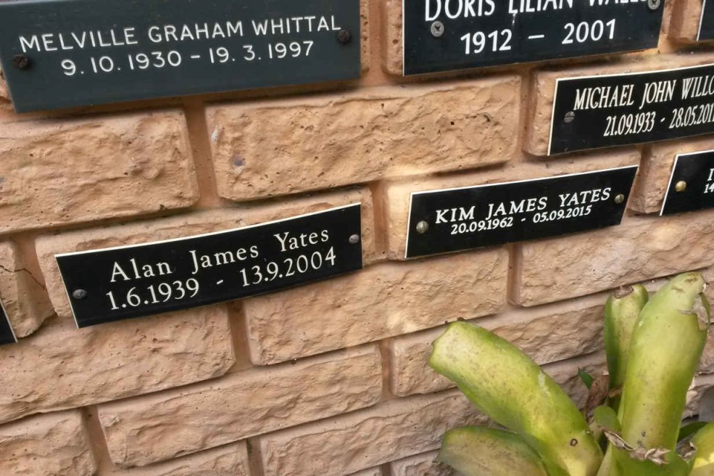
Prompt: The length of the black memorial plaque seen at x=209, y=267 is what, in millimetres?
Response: 193

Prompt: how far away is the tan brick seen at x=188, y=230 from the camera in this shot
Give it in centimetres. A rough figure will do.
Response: 60

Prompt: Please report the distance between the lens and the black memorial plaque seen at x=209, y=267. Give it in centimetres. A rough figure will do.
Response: 61

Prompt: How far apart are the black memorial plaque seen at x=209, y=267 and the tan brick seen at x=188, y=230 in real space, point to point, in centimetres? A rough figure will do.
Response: 3

